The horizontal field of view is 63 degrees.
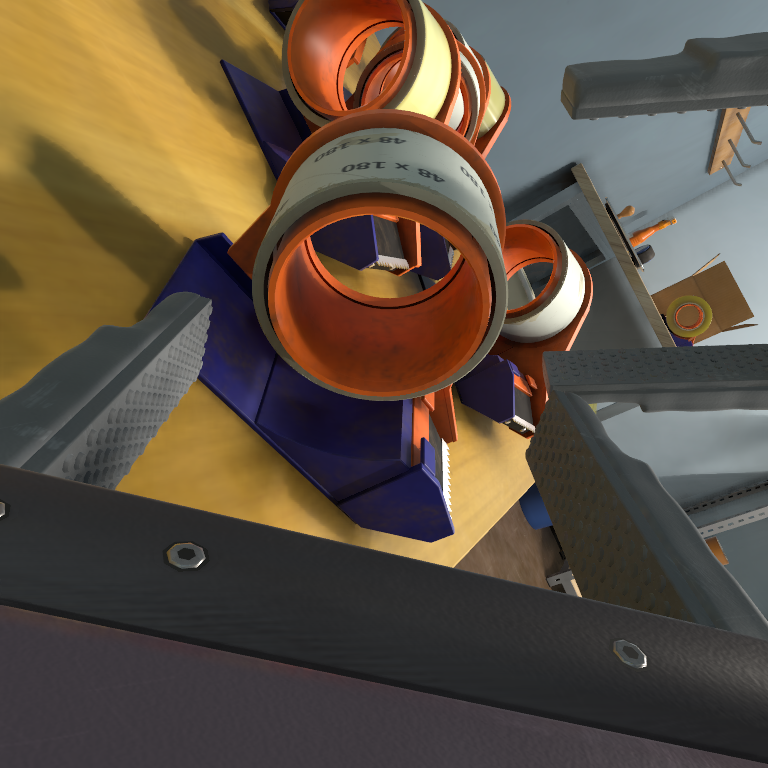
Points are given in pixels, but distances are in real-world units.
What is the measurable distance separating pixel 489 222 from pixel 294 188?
6.4 cm

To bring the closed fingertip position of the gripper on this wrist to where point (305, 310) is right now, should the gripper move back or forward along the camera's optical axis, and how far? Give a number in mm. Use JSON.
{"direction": "forward", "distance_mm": 47}

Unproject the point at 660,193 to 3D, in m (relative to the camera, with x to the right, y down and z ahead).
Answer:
(1.074, -0.740, 2.446)

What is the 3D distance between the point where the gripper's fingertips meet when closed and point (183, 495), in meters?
0.070

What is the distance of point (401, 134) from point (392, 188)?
42 mm

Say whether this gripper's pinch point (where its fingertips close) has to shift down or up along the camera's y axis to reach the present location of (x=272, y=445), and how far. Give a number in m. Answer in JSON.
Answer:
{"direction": "down", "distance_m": 0.024}

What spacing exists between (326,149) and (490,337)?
0.280 feet

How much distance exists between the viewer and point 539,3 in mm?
942

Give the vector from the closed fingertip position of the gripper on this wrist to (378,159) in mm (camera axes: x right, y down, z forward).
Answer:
(1, -68, 7)

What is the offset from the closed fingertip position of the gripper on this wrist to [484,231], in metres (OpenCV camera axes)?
(0.032, -0.045, 0.003)

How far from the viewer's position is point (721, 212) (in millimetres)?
2766

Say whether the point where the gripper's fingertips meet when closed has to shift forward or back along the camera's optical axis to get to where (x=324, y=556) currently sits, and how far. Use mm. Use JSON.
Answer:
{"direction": "back", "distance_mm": 113}

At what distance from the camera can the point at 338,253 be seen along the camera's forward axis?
1.133ft

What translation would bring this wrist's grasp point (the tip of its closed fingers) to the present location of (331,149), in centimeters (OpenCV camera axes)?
(-1.5, -7.8, 2.7)

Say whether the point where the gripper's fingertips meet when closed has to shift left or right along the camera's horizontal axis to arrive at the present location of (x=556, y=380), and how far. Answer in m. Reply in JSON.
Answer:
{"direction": "right", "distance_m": 0.070}

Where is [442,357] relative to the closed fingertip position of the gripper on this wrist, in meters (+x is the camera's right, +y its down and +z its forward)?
(0.023, -0.009, 0.038)

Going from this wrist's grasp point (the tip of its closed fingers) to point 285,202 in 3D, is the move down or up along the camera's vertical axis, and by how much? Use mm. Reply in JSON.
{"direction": "up", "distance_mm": 57}

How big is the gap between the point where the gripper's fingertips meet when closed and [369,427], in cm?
7.6

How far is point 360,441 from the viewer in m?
0.252

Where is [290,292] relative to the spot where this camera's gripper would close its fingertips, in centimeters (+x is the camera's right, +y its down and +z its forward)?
(-3.1, -3.1, 3.6)
